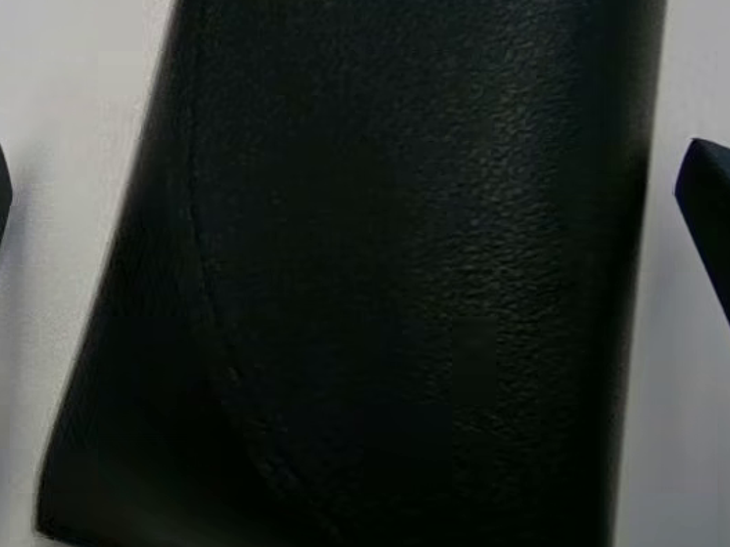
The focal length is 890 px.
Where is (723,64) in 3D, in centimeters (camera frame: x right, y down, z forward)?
(6.1, -3.6, 15.6)

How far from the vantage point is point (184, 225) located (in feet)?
0.35

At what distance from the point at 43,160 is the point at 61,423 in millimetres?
42

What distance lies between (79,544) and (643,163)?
9.0 cm

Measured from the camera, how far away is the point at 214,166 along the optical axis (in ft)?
0.35

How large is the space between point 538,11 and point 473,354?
0.137 feet

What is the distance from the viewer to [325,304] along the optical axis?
10.4 cm

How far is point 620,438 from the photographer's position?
11.4 cm

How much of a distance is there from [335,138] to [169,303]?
0.094 feet

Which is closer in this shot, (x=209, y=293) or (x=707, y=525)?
(x=209, y=293)

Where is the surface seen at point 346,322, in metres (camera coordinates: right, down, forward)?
(-0.002, 0.005, 0.104)

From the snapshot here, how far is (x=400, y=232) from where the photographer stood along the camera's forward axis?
0.342 ft

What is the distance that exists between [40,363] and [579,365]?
76 millimetres

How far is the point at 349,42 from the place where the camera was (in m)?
0.11

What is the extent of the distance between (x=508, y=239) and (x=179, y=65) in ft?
0.15

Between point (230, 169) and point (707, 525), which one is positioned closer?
point (230, 169)

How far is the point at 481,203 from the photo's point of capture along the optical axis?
0.10m

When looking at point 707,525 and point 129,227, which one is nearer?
point 129,227

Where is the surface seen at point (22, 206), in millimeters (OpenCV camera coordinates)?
(-52, -10, 132)

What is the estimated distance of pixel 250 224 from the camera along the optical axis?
10.6 cm

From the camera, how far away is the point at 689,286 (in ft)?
0.49
